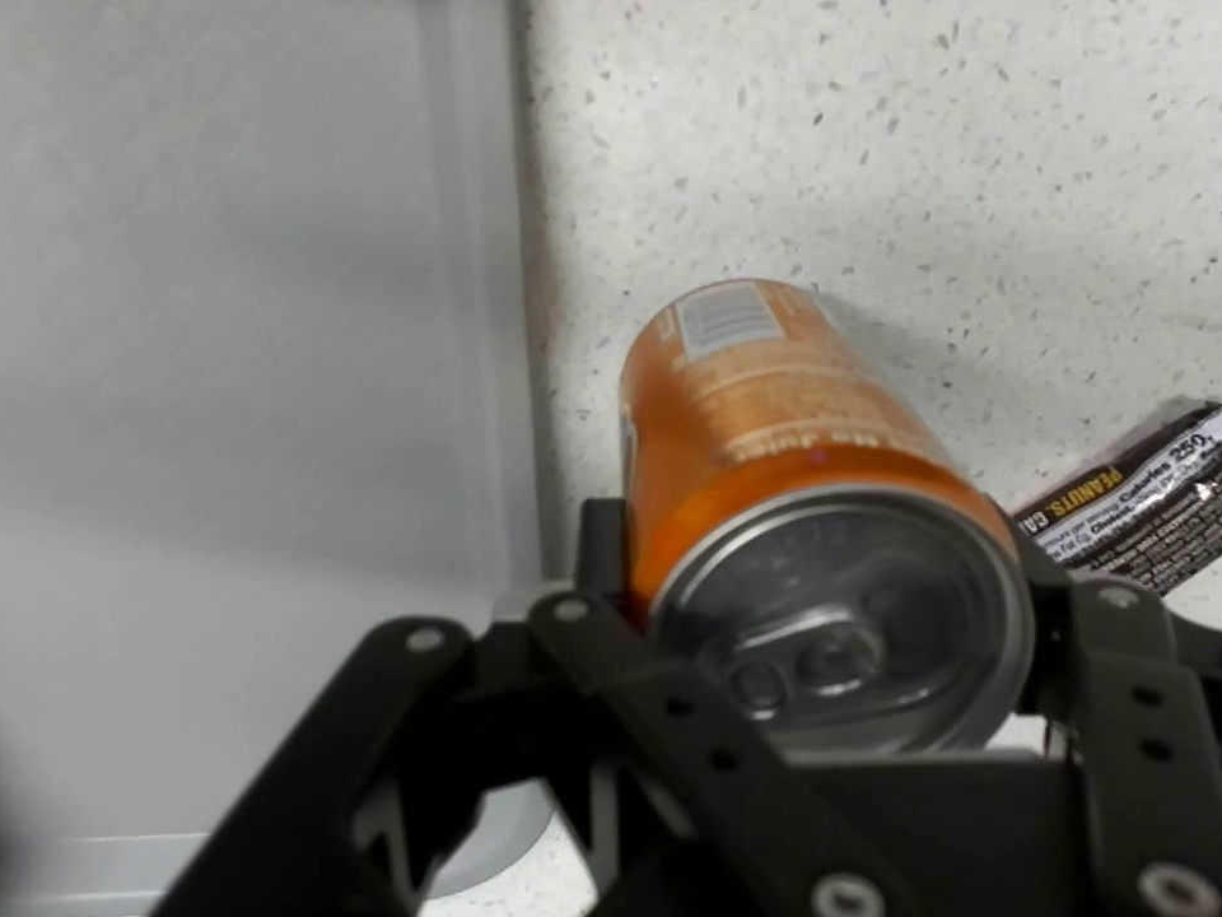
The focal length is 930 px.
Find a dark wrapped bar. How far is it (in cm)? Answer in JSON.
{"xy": [1155, 498], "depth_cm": 23.1}
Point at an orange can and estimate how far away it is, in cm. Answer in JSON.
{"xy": [773, 395], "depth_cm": 15.0}
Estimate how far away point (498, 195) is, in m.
0.20
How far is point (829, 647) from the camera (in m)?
0.14
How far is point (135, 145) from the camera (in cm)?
19.9
